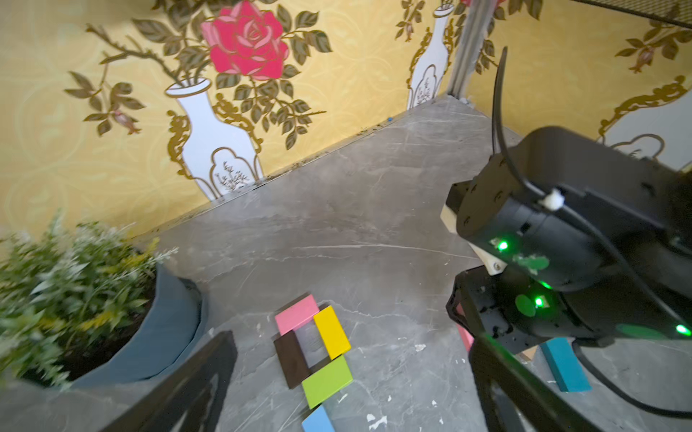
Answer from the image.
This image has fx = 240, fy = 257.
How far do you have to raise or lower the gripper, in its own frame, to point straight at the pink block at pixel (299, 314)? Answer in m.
It's 0.200 m down.
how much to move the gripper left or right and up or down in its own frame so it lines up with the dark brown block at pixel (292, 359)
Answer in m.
Move 0.074 m left and 0.224 m down.
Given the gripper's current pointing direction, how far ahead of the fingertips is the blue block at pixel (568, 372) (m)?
That'd be 0.120 m.
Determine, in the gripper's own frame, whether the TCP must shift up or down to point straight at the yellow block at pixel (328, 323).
The gripper should go down.
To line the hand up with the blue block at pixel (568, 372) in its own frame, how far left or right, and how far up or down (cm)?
You'd move 27.6 cm right and 22.1 cm down.
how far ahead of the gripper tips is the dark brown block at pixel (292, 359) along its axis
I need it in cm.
Around 13.9 cm forward.
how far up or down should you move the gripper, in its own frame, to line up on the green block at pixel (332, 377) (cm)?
You'd move 23.0 cm down.
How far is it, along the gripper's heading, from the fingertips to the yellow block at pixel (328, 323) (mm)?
Approx. 175 mm.
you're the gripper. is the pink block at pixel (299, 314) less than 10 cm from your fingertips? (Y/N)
N
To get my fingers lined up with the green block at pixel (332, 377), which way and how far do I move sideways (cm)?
It comes to 1.9 cm left.
